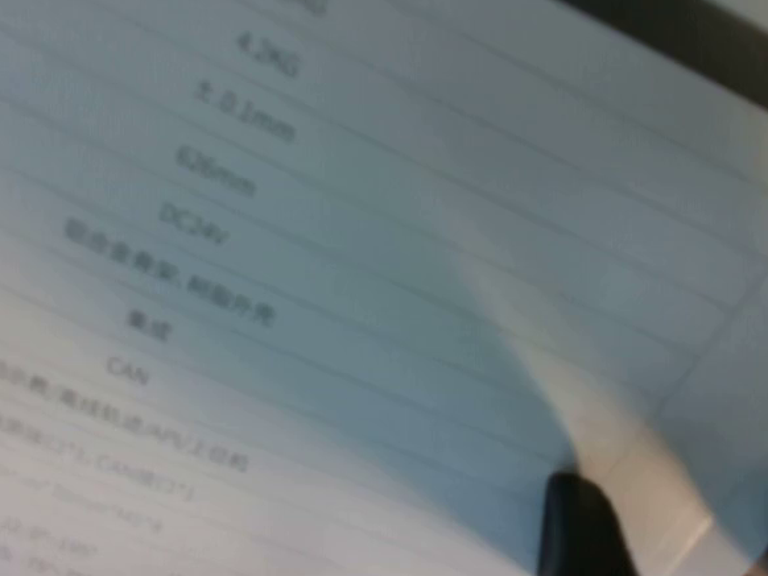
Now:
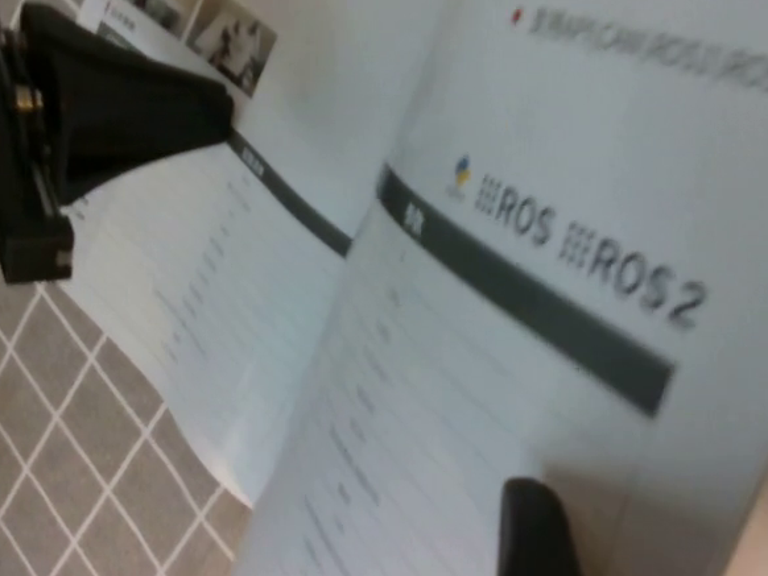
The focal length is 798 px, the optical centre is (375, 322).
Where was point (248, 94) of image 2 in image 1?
out of view
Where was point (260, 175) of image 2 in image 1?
out of view
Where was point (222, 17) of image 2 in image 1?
out of view
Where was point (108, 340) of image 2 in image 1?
out of view
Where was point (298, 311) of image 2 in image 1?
out of view
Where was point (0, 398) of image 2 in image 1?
out of view
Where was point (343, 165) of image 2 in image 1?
out of view
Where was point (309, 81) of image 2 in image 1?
out of view
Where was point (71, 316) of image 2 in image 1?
out of view
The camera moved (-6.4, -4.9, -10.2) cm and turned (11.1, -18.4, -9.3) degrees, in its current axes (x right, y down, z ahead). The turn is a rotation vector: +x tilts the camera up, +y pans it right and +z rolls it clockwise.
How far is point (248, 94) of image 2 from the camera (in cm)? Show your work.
In image 1: out of view, so can't triangulate
Depth by eye ≈ 32.6 cm
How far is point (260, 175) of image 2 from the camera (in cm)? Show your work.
In image 1: out of view, so can't triangulate
Depth by eye ≈ 32.4 cm
